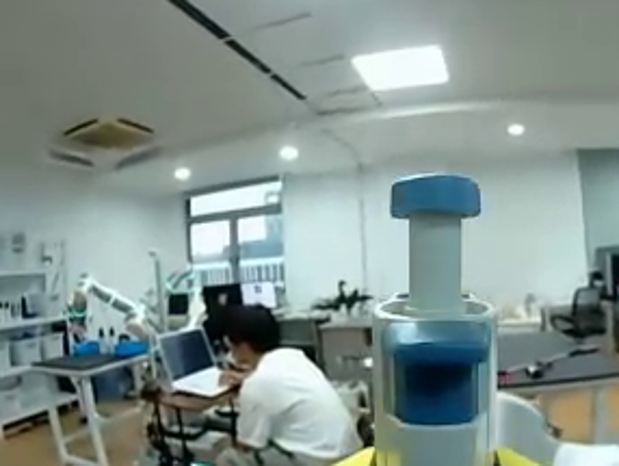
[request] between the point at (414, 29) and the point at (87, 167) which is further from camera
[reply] point at (87, 167)
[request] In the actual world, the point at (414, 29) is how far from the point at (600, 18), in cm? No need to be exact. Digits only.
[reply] 114
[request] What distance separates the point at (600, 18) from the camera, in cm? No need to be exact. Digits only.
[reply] 212
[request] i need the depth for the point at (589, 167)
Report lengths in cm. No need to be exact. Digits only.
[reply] 463
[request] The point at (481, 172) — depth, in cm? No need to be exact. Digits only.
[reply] 506
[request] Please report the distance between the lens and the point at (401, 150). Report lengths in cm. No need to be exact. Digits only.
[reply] 505
